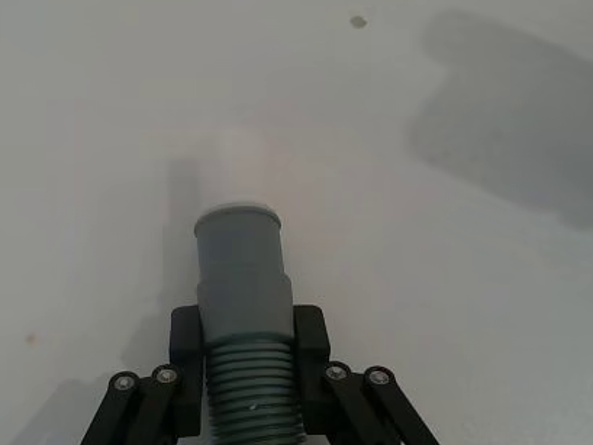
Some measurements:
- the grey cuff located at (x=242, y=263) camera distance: 16 cm
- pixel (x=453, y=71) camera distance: 24 cm
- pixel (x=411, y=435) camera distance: 13 cm
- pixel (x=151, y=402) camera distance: 13 cm
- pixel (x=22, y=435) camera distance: 16 cm
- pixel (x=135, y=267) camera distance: 19 cm
